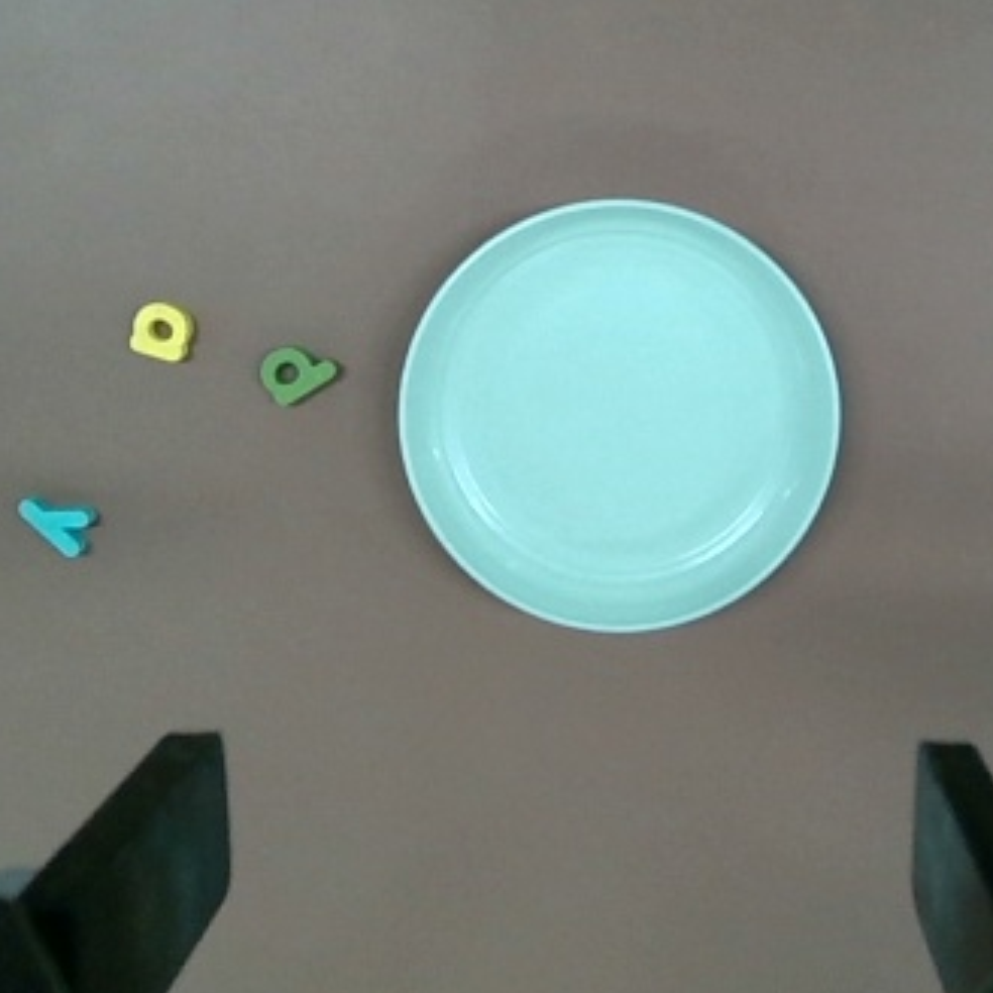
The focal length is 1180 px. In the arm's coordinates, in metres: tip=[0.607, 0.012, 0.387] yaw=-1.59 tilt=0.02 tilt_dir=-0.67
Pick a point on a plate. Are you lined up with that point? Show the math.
Plate: pixel (622, 382)
Going straight down, the gripper lands at: (619, 384)
Offset right in the image: about 0.002 m
Offset up in the image: about 0.001 m
Image right, in the arm's axes = (cos(yaw), sin(yaw)) = (cos(-1.59), sin(-1.59)) = (-0.019, -1.000)
Image up, in the arm's axes = (-sin(yaw), cos(yaw)) = (1.000, -0.019)
Move = offset right * image right + offset up * image up = 0.002 * (-0.019, -1.000) + 0.001 * (1.000, -0.019) = (0.001, -0.002) m
Goal = tip + move = (0.607, 0.012) + (0.001, -0.002) = (0.608, 0.010) m
Distance to move = sqrt(0.001^2 + (-0.002)^2) = 0.002 m
Lined up (within 0.02 m)? 0.002 < 0.02, so yes
